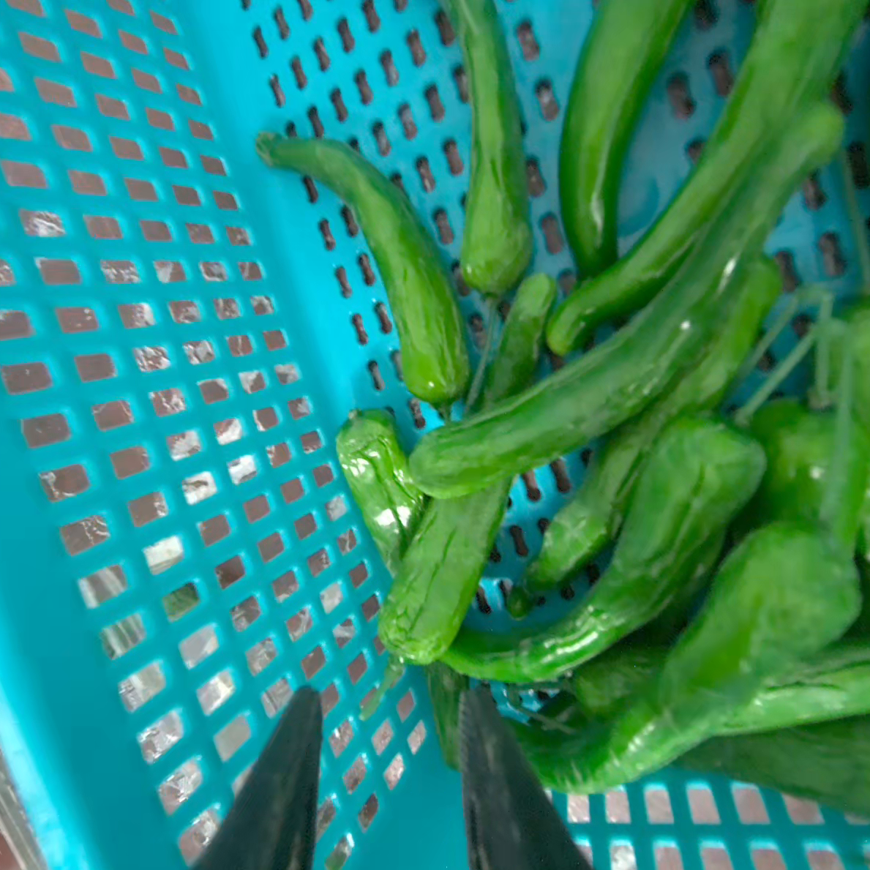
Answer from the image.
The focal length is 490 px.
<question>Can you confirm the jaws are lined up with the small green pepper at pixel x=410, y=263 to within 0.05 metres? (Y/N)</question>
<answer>N</answer>
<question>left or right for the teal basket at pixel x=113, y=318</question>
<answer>left</answer>
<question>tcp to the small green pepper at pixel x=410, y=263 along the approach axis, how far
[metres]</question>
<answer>approx. 0.077 metres</answer>
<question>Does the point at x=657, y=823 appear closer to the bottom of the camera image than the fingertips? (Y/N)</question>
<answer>Y</answer>
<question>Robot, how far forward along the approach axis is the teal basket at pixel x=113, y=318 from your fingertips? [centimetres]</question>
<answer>approx. 5.3 centimetres</answer>
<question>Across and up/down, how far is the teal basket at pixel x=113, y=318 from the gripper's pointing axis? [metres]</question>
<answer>left: 0.066 metres; up: 0.058 metres</answer>
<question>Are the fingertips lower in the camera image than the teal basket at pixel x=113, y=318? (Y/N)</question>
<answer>Y</answer>
